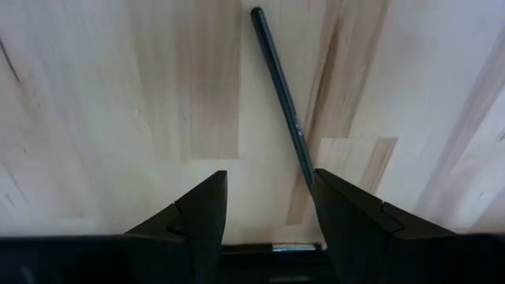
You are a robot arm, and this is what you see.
Question: Give the two-axis move, ignoring depth, that centers the gripper on the loose brush at pixel (280, 87).
Answer: Right by 0.00 m, then up by 0.04 m.

Question: Distance of the loose brush at pixel (280, 87) from the lens?
Answer: Approx. 0.12 m.

